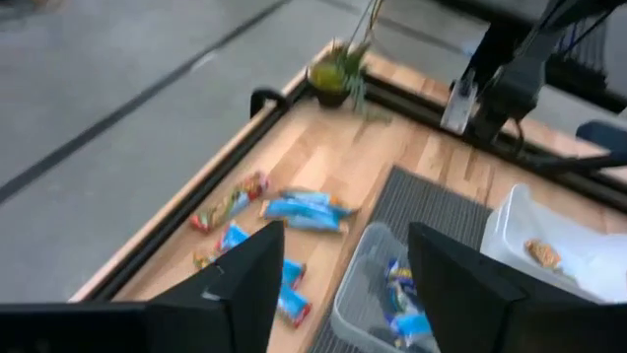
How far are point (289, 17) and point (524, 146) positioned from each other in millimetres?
2334

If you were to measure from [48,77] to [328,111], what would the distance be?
6.457 feet

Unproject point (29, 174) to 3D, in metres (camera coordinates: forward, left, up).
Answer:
(1.421, 1.267, 0.011)

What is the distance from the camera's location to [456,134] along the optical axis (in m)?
0.65

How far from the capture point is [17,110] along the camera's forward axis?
163.6 centimetres

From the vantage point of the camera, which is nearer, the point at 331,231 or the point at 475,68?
the point at 331,231

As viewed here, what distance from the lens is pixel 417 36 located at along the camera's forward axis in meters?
2.67

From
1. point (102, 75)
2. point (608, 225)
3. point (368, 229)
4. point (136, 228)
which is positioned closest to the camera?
point (368, 229)

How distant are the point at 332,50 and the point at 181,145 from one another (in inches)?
47.34

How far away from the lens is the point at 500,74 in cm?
55.0

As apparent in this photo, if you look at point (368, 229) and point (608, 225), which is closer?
point (368, 229)

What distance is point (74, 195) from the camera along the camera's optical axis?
138.1 centimetres

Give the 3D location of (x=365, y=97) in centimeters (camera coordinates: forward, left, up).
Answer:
(69.0, -11.2, 17.1)

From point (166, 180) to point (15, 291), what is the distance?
25.24 inches

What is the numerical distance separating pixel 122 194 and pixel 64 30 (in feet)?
4.80

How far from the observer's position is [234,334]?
60mm

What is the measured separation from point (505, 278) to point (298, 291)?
1.278 ft

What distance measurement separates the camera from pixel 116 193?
1410 millimetres

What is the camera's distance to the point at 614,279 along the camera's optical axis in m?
0.45

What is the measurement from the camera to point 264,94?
61.1cm

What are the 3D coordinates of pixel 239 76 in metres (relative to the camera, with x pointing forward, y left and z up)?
(2.015, 0.468, 0.629)

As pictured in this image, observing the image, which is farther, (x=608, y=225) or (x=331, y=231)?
(x=608, y=225)

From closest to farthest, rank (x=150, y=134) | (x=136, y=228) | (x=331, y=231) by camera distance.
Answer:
(x=331, y=231) → (x=136, y=228) → (x=150, y=134)
